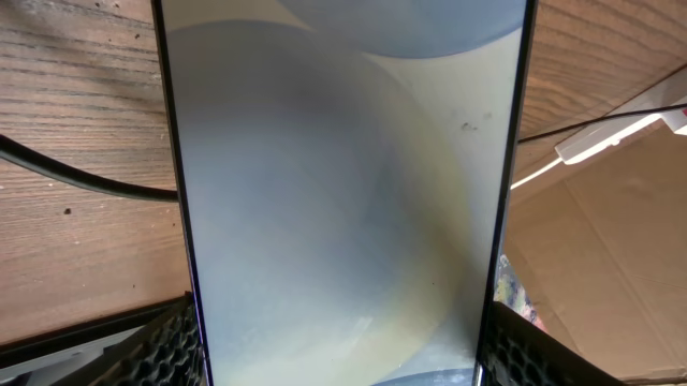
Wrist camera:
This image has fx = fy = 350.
**In this image, how far are the gripper's fingertips from the phone seen at (345, 100)? [inches]**
2.3 in

